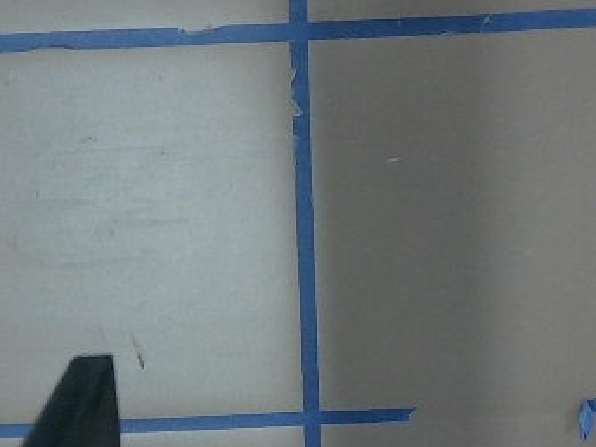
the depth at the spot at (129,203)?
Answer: Approx. 18.0 inches
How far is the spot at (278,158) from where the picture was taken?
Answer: Approx. 17.7 inches
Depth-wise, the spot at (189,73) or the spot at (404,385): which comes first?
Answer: The spot at (189,73)
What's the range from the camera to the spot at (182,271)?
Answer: Approx. 18.6 inches
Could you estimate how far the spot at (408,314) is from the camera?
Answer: Approx. 19.0 inches
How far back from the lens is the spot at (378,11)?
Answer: Approx. 16.7 inches
